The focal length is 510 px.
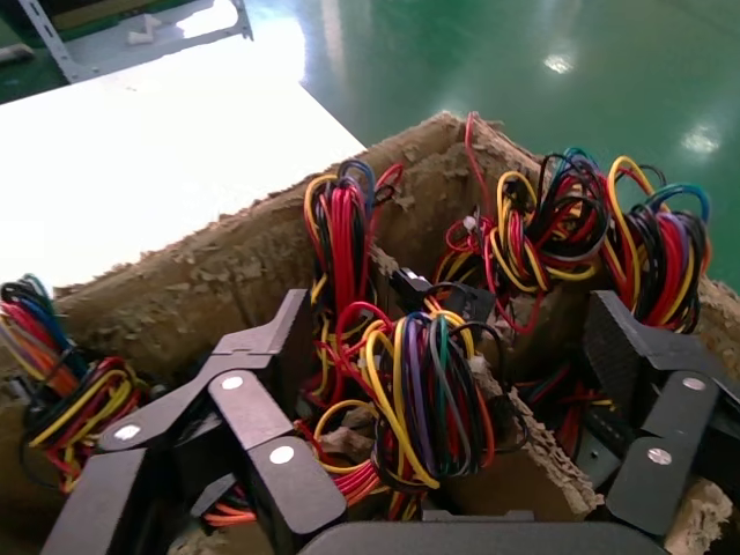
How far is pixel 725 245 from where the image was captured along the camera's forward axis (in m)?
1.26

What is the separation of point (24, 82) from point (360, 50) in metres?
1.19

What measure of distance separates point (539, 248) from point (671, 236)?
53 millimetres

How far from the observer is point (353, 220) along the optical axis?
19.6 centimetres

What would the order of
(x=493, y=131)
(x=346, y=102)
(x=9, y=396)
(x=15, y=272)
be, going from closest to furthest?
1. (x=9, y=396)
2. (x=493, y=131)
3. (x=15, y=272)
4. (x=346, y=102)

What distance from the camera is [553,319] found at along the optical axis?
0.22m

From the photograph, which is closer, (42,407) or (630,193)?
(42,407)

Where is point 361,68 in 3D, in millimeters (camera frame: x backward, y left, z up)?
(-1838, 27, 754)

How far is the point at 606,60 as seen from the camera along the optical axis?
177.8 centimetres

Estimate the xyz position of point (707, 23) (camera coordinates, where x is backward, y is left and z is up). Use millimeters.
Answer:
(-1881, -1340, 1012)

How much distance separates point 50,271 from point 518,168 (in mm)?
531

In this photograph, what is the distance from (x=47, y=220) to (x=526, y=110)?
1438 millimetres

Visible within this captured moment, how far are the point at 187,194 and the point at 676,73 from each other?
1.83 metres

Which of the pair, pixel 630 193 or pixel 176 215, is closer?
pixel 176 215

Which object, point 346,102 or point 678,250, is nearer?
point 678,250

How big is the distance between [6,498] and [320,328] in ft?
0.50

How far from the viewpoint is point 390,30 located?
6.478 feet

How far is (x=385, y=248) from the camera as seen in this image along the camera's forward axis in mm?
269

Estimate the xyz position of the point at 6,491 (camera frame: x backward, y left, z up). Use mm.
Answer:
(-224, 152, -90)

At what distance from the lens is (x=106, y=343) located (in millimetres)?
211

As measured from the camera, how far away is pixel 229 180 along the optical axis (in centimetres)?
62.1

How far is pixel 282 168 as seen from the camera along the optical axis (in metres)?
0.63

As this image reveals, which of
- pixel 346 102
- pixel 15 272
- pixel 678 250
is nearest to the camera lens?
pixel 678 250
